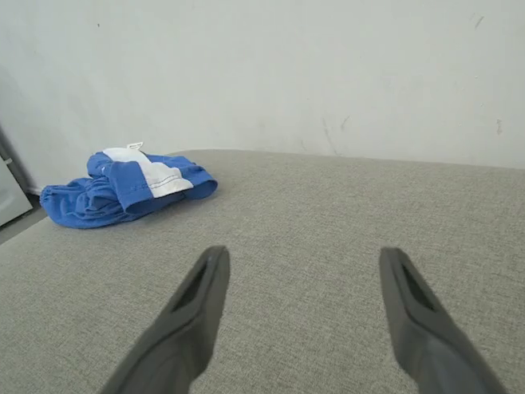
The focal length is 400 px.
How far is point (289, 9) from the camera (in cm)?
57.8
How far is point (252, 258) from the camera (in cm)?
30.9
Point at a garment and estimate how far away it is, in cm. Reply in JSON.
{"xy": [136, 183], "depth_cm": 39.8}
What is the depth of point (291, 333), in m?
0.237
